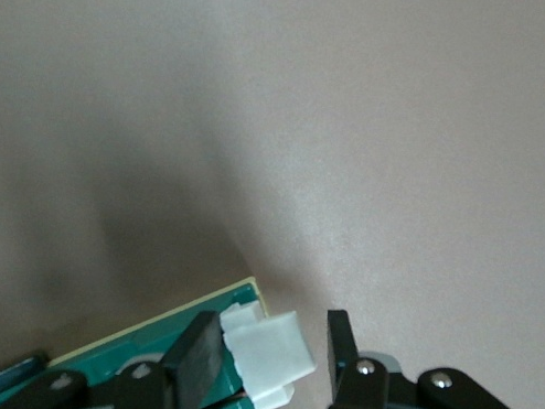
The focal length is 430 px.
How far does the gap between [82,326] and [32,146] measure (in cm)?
8.7

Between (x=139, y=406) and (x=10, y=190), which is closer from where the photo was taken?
(x=139, y=406)

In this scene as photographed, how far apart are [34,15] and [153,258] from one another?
0.13m

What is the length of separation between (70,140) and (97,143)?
0.01 meters

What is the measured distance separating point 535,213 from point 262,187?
5.75 inches

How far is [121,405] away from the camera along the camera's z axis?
10.2cm

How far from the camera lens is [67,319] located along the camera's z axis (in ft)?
0.67

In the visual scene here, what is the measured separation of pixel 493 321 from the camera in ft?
0.71

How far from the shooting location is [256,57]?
0.690 feet

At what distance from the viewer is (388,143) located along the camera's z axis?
0.702 feet

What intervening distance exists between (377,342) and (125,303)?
0.12 metres

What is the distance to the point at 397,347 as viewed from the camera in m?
0.21

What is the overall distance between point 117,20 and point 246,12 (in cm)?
6.3

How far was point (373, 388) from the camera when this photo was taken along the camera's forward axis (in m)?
0.11

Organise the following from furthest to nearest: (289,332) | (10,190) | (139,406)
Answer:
(10,190) → (289,332) → (139,406)

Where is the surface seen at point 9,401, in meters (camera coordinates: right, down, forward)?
(-0.063, 0.047, 0.108)

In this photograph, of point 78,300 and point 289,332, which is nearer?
point 289,332

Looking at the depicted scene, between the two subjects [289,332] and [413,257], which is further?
[413,257]

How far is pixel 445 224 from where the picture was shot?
21.5cm

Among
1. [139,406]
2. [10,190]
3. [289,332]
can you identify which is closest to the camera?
[139,406]

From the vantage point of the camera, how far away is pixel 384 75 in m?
0.21

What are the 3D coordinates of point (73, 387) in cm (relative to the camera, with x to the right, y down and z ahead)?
(-4.9, 4.6, 11.1)

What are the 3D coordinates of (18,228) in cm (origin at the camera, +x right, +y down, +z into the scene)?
(-11.7, 1.1, 20.3)
